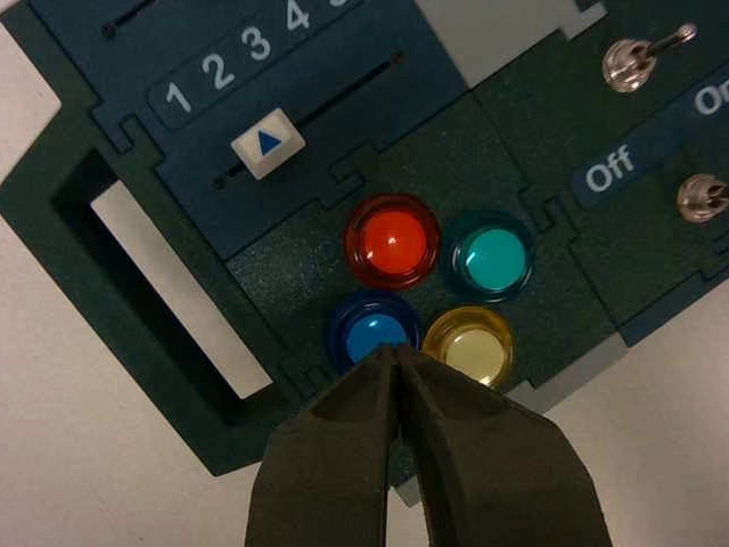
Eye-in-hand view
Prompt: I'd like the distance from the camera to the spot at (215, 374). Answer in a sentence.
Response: From the lens, the spot at (215, 374) is about 18.3 cm away.

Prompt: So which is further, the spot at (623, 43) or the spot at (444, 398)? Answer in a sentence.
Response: Between the spot at (623, 43) and the spot at (444, 398), the more distant from the lens is the spot at (623, 43).

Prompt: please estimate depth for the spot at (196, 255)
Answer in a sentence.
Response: In camera coordinates, the spot at (196, 255) has a depth of 16.1 cm.

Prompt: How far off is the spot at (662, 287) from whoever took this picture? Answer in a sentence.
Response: The z-distance from the camera to the spot at (662, 287) is 17.9 cm.

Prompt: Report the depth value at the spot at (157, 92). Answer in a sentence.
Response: The spot at (157, 92) lies at roughly 15.4 cm from the camera.

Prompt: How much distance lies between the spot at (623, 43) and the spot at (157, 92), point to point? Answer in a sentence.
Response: A straight line from the spot at (623, 43) to the spot at (157, 92) would be 15.5 cm long.

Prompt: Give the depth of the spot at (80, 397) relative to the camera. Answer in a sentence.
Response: The camera is separated from the spot at (80, 397) by 24.6 cm.

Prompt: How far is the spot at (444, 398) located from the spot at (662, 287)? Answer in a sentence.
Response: The spot at (662, 287) lies at a distance from the spot at (444, 398) of about 12.3 cm.

